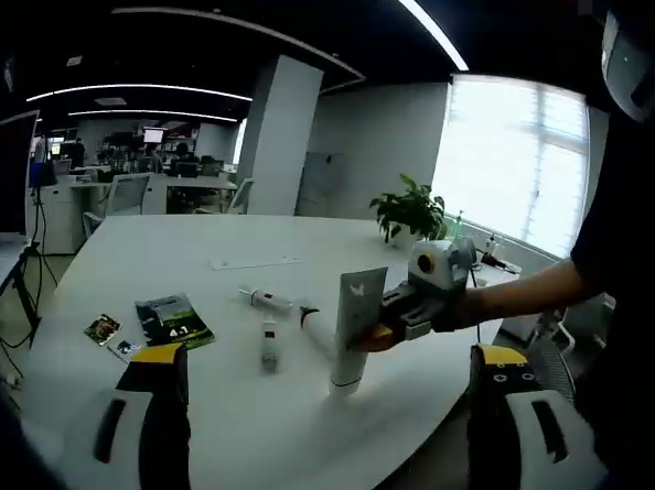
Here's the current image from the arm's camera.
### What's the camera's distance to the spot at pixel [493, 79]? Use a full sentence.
Measured from the camera, the spot at pixel [493, 79] is 160 cm away.

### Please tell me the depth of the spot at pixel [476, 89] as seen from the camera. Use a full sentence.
The spot at pixel [476, 89] sits 183 cm from the camera.

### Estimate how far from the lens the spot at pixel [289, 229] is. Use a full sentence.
The camera is separated from the spot at pixel [289, 229] by 108 cm.

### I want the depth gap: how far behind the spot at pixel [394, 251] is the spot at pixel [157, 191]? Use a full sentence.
The spot at pixel [157, 191] is more remote from the camera than the spot at pixel [394, 251] by 69 cm.

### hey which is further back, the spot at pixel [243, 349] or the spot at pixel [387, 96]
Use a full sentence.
When the spot at pixel [243, 349] and the spot at pixel [387, 96] are compared by camera distance, the farther is the spot at pixel [387, 96].

